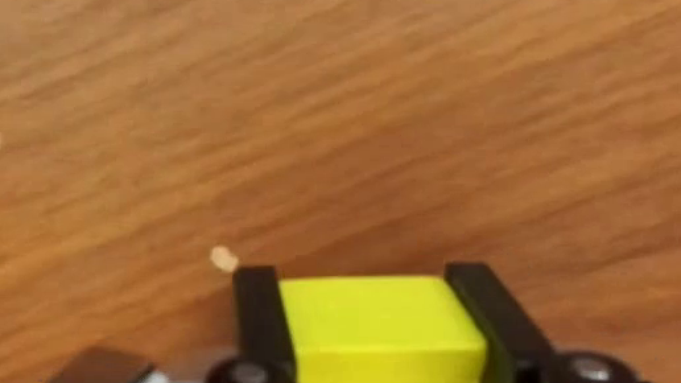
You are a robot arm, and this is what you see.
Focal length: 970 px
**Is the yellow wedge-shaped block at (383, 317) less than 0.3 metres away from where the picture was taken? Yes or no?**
yes

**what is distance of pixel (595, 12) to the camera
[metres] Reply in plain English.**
Looks like 0.195 metres.

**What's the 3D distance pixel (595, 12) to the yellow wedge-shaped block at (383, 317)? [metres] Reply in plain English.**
Roughly 0.076 metres.

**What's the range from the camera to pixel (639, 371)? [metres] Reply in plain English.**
I'd estimate 0.202 metres.

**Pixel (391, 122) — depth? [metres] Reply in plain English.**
Estimated at 0.194 metres.

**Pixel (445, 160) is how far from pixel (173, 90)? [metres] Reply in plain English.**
Somewhere around 0.055 metres.

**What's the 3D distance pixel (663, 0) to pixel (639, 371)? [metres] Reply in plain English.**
About 0.073 metres.

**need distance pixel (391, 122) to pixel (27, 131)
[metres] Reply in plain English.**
The distance is about 0.072 metres.

